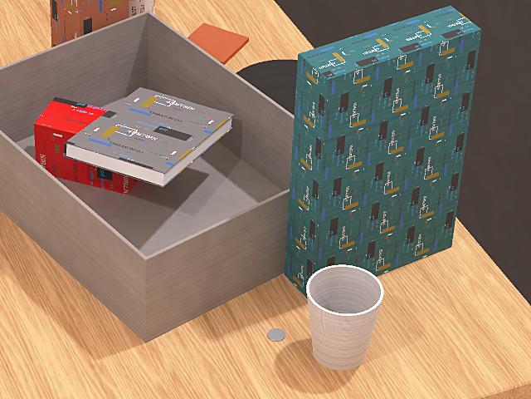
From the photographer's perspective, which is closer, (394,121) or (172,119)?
(394,121)

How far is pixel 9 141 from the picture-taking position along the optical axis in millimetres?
2020

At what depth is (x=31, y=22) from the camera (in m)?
2.443

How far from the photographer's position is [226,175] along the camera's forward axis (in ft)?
7.149

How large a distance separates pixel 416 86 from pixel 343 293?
24.0 centimetres

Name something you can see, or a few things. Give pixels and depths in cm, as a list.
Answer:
- book (149,136): 205.4 cm
- box (380,145): 191.7 cm

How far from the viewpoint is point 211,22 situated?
96.94 inches

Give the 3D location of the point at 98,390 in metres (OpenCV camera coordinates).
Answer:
(-0.179, 0.204, 1.876)

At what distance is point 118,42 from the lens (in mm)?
2244

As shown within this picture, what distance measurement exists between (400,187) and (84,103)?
1.616ft

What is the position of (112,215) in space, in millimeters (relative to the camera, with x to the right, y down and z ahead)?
(-184, 19, 2107)

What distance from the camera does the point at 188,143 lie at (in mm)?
2050

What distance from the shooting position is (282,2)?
10.862 ft

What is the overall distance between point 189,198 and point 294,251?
7.92 inches

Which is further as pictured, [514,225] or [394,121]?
[514,225]

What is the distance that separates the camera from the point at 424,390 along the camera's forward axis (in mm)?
1897

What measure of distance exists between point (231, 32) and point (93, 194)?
1.329 ft

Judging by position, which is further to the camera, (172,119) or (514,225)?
(514,225)
